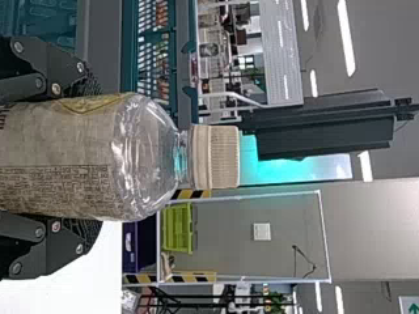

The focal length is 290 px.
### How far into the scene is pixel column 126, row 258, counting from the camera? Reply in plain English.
Somewhere near 1.72 m.

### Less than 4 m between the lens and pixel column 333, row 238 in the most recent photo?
Yes.

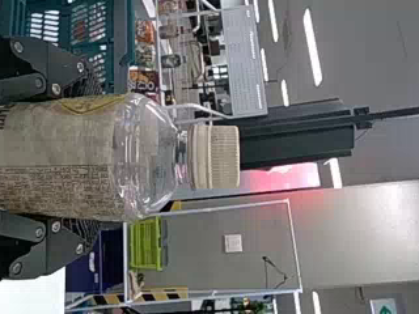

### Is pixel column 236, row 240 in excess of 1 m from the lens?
Yes.

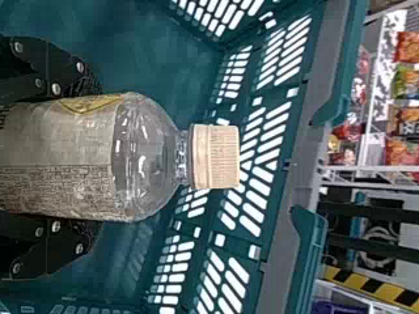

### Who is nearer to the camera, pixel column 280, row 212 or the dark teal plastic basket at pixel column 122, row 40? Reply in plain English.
Pixel column 280, row 212 is the nearer one.

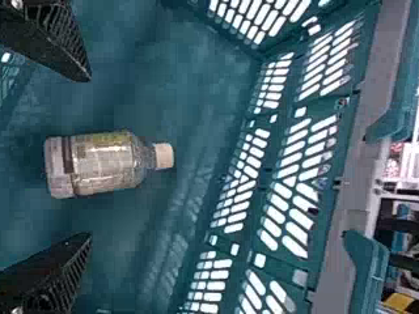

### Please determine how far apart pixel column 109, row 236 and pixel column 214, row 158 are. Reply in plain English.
About 0.18 m.

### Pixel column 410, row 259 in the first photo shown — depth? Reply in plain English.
Maybe 1.94 m.

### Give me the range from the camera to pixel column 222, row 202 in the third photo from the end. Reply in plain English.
Somewhere near 2.21 m.

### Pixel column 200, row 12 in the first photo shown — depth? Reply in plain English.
The camera is 1.54 m from pixel column 200, row 12 in the first photo shown.

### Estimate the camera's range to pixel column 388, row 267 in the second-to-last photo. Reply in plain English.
Pixel column 388, row 267 in the second-to-last photo sits about 1.72 m away.

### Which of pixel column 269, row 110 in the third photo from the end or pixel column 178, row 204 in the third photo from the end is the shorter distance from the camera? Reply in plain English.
Pretty sure it's pixel column 269, row 110 in the third photo from the end.

